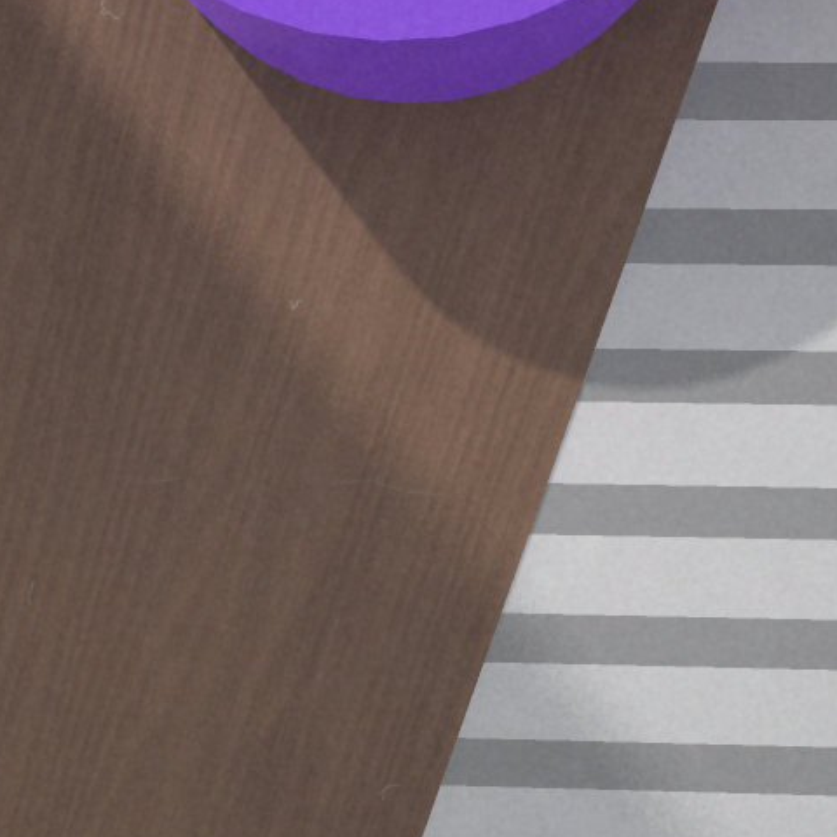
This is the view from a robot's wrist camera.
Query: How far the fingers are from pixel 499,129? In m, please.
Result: 0.098 m.
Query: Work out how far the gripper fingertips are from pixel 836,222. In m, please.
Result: Looks like 0.110 m.
